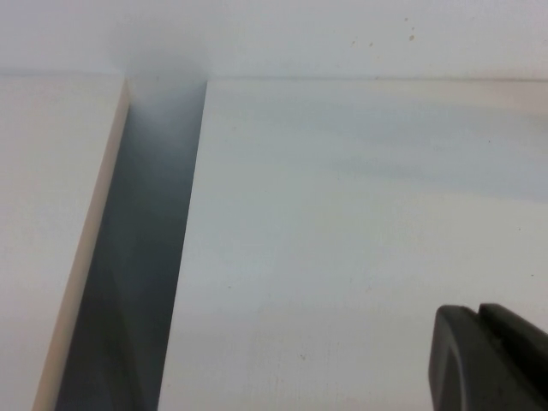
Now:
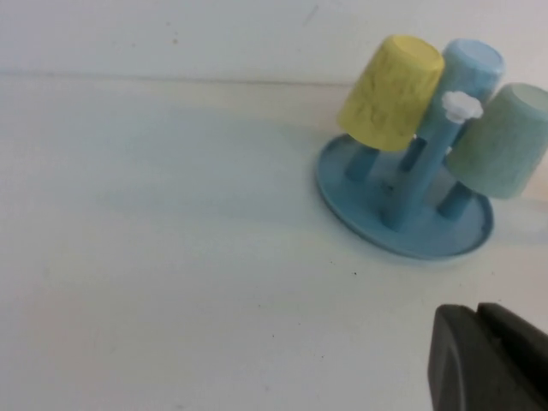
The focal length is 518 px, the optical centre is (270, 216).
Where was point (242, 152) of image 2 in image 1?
[491, 143]
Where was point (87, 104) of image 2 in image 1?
[332, 103]
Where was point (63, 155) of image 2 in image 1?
[313, 142]
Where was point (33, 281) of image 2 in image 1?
[293, 239]
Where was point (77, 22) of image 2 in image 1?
[326, 29]
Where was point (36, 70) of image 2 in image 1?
[286, 79]
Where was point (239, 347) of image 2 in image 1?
hidden
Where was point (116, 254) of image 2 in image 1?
[369, 224]
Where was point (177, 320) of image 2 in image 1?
[440, 289]
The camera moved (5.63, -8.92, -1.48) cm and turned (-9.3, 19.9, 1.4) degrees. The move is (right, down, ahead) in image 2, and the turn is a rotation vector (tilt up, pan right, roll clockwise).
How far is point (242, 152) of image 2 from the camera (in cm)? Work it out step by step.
Match in image 1: (491, 143)
Lens distortion: small
Corrected for the turn = (491, 143) rotated by (9.3, -19.9, -1.4) degrees = (300, 60)
Disparity in y = 60 − 152 = -92 px
Pixels from centre = 60 − 216 = -156 px
Depth = (focal length × move down − pixels from centre × move ahead) ÷ disparity = (518 × (-8.92) − (-156) × (-1.48)) ÷ (-92) = (-4620.56 − 230.88) ÷ (-92) = -4851.44 ÷ (-92) = 52.7 cm
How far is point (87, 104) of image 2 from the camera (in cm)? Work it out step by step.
Match in image 1: (332, 103)
Lens distortion: small
Corrected for the turn = (332, 103) rotated by (9.3, -19.9, -1.4) degrees = (144, 7)
Disparity in y = 7 − 104 = -97 px
Pixels from centre = 7 − 216 = -209 px
Depth = (focal length × move down − pixels from centre × move ahead) ÷ disparity = (518 × (-8.92) − (-209) × (-1.48)) ÷ (-97) = (-4620.56 − 309.32) ÷ (-97) = -4929.88 ÷ (-97) = 50.8 cm
